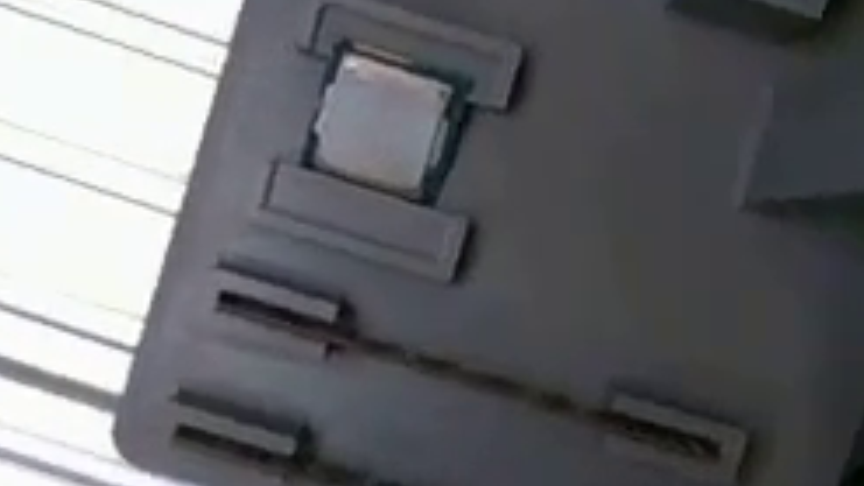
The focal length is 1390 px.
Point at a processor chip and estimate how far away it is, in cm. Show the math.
Location: (383, 131)
Edge pixels: (320, 103), (449, 146)
Size in pixels = √((449 - 320)² + (146 - 103)²) = 136 px
True size ≈ 3.5 cm
Depth = focal length · true size / size in pixels = 1390 · 3.5 / 136 = 35.8 cm
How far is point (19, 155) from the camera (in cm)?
37.7
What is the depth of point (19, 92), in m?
0.374
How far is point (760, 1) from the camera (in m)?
0.334
